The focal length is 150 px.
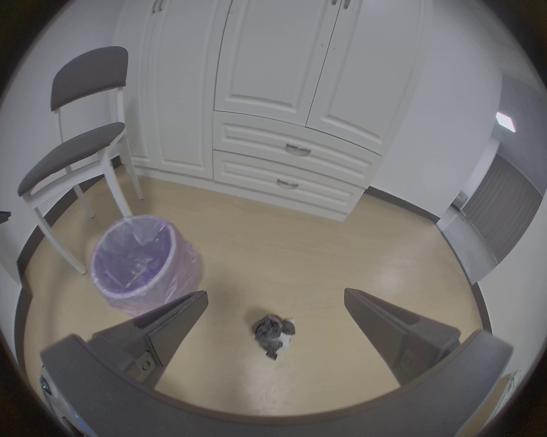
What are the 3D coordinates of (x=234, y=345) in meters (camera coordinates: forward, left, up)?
(0.343, 0.113, -0.370)

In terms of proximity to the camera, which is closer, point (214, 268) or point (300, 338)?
point (300, 338)

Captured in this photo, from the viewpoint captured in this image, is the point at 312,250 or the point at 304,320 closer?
the point at 304,320

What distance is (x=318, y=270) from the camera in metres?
0.587

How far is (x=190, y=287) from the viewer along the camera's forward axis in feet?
1.189

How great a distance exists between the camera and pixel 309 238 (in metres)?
0.715

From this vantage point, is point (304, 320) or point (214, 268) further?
point (214, 268)

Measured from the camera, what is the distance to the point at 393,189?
1.169m

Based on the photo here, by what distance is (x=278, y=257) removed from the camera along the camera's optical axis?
0.604m

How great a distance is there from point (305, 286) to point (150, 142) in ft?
3.569

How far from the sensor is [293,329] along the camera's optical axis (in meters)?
0.283

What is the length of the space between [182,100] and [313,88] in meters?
0.567

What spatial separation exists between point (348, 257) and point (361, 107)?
0.671m

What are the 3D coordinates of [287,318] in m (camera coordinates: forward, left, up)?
(0.432, -0.048, -0.331)

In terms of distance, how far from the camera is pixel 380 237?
2.750 ft

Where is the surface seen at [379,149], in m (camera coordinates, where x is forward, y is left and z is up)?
(0.536, -0.478, 0.311)

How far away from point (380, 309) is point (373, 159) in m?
0.729

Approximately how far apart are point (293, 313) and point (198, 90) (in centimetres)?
95.1

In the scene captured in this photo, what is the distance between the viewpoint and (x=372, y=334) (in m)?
0.056

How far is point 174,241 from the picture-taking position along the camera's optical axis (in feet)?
0.953

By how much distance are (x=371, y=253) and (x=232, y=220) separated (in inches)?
30.34
